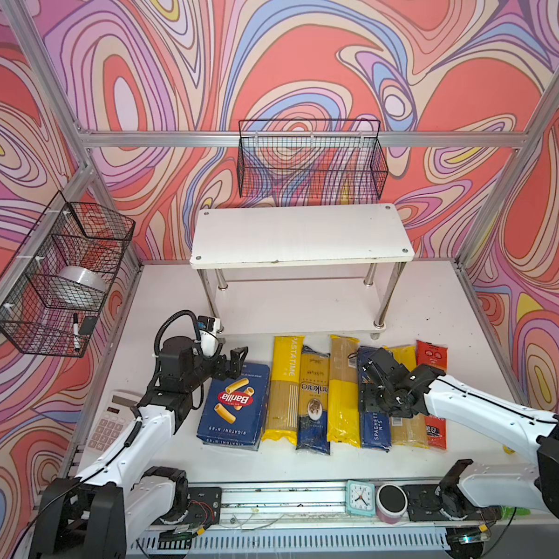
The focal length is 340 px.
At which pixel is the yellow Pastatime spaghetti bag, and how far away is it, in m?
(284, 394), 0.892 m
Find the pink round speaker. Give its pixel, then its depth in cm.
(391, 500), 71.0 cm
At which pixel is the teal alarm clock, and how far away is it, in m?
(360, 495), 0.747 m
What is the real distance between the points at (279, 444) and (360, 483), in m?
0.20
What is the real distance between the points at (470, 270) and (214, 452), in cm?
106.4
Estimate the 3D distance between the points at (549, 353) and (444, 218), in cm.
52.0
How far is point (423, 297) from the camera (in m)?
1.14
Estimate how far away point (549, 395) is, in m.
0.87
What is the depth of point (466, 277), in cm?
126.4
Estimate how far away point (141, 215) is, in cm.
112.1
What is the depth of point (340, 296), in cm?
107.4
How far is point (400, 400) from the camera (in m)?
0.63
